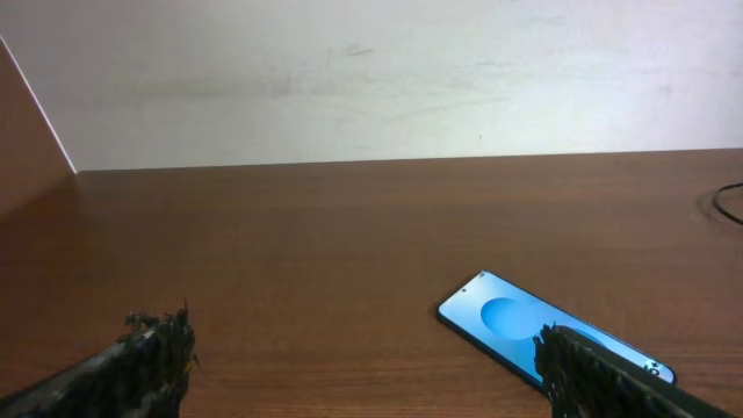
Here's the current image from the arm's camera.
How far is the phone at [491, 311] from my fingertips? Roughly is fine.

25 centimetres.

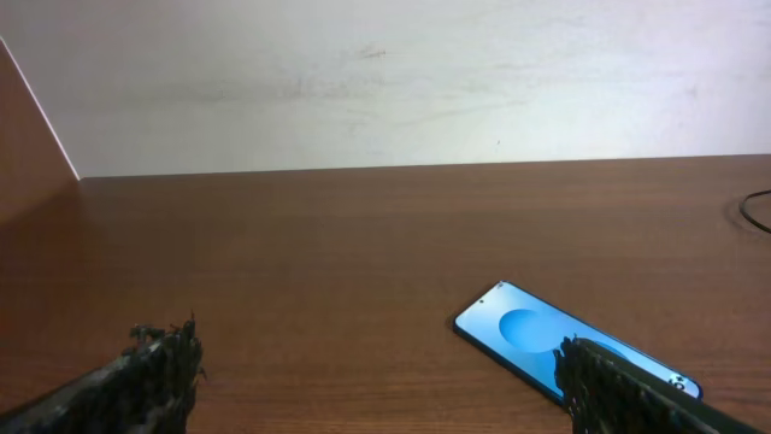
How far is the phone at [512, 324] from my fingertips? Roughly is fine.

25 centimetres.

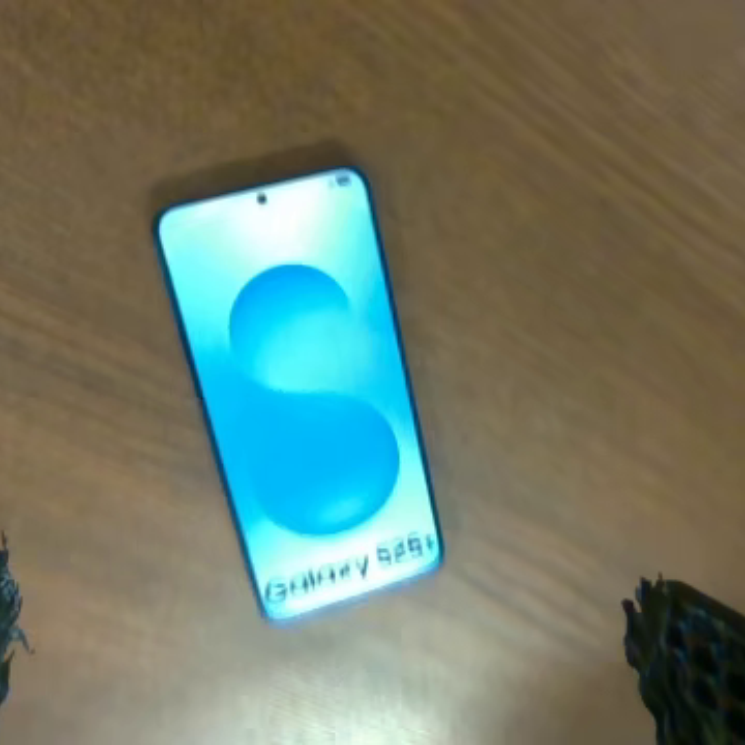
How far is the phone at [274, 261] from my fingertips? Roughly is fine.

16 centimetres.

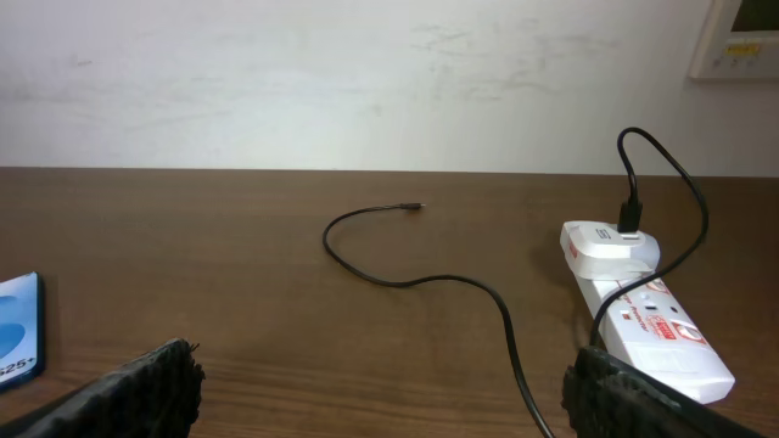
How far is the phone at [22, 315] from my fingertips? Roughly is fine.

42 centimetres.

